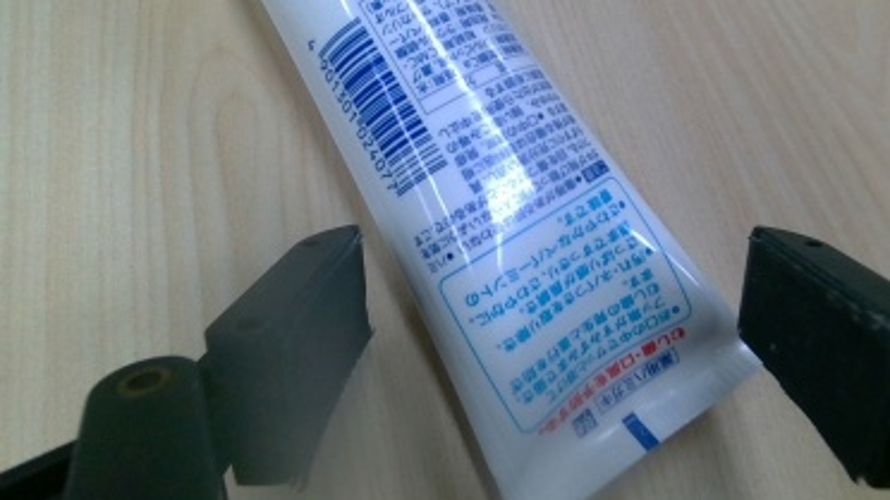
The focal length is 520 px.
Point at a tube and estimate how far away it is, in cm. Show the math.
Pixel: (580, 316)
Opposite edges: (383, 233), (589, 133)
Size in the image = sqrt((589 - 383)^2 + (233 - 133)^2) = 229 px
True size: about 4.5 cm
Distance = focal length * true size / size in the image = 520 * 4.5 / 229 = 10.2 cm
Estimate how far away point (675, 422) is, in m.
0.10
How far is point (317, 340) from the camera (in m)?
0.07
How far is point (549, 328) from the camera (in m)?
0.10
